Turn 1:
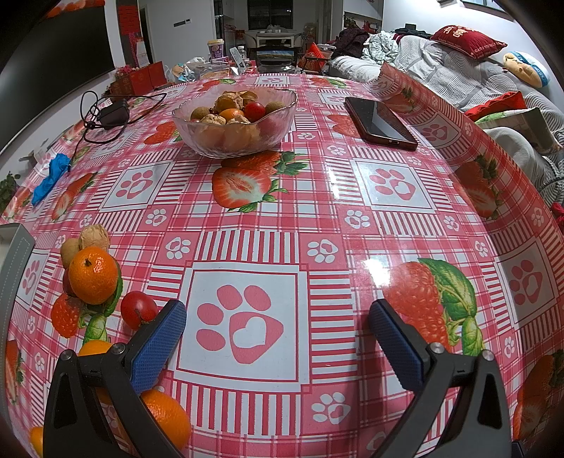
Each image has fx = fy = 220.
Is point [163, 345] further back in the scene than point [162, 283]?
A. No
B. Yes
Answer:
A
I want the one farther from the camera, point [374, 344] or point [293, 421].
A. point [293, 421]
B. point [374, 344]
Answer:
B
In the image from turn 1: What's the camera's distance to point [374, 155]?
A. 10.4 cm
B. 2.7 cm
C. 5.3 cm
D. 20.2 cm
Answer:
D
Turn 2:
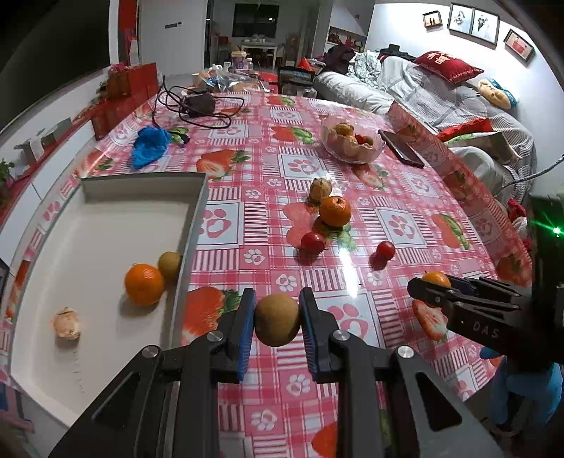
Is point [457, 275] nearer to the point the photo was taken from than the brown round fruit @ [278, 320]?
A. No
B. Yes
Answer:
A
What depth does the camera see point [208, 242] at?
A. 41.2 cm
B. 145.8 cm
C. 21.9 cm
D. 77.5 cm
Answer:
C
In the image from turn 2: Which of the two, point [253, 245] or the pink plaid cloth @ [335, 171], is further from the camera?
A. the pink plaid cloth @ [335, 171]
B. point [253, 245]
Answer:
A
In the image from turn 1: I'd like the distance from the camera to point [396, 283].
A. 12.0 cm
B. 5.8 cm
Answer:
A
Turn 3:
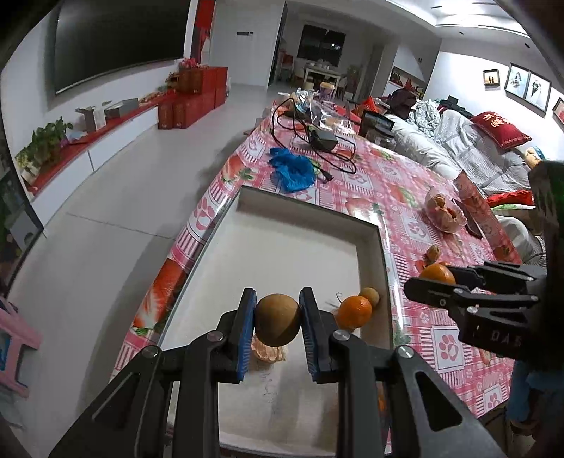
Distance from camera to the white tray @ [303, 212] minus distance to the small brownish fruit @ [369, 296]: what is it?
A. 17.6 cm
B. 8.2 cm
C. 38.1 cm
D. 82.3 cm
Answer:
B
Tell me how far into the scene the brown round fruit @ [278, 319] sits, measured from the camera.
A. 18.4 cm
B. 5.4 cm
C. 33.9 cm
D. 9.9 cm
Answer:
D
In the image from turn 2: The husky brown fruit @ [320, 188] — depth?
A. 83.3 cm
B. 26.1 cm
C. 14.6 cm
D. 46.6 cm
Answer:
B
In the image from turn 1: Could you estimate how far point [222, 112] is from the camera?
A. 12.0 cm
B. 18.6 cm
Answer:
B
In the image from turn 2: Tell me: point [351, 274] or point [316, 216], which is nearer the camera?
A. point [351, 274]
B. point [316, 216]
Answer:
A
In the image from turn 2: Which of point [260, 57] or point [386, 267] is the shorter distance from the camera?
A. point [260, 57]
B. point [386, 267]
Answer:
B
